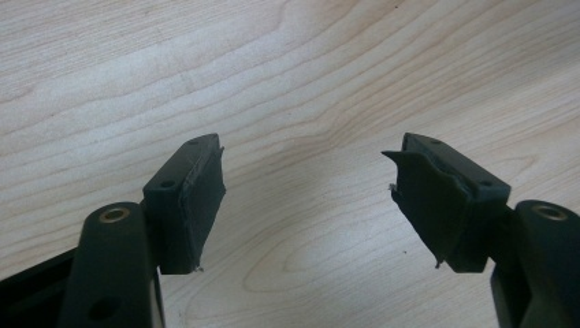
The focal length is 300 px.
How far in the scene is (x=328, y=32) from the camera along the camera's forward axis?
0.531 ft

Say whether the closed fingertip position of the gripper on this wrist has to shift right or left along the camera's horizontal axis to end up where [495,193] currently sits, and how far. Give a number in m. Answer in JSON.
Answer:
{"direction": "right", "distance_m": 0.045}

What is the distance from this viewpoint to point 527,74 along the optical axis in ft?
0.565

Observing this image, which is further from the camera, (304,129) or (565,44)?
(565,44)

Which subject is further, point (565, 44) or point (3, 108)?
point (565, 44)

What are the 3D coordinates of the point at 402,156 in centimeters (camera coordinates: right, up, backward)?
(4.0, 0.3, -10.5)

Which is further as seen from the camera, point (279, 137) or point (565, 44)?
point (565, 44)

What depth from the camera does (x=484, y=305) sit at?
156mm

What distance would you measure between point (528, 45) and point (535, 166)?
0.235ft

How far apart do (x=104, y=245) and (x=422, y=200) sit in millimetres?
88

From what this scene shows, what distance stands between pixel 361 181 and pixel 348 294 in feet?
0.190

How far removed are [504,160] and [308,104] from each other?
0.115 metres

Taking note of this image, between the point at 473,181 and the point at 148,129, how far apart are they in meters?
0.139

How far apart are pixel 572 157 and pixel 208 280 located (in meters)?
0.213

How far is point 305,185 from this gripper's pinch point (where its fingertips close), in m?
0.047

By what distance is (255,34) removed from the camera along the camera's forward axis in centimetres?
15.7

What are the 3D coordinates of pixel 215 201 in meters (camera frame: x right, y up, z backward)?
(-0.026, -0.013, -0.102)

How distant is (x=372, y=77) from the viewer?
162 mm

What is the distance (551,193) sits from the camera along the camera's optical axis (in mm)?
166

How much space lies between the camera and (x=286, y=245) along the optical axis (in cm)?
14.8

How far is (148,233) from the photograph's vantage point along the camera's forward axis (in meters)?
0.070

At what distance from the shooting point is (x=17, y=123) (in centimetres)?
14.1

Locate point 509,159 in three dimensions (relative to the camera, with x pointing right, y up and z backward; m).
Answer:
(0.123, 0.003, -0.166)

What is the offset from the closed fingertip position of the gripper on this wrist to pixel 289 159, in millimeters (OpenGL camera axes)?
(-5, -2, -45)

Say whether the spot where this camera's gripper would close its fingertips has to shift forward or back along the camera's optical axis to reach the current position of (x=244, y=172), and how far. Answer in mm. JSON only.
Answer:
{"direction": "forward", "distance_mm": 42}
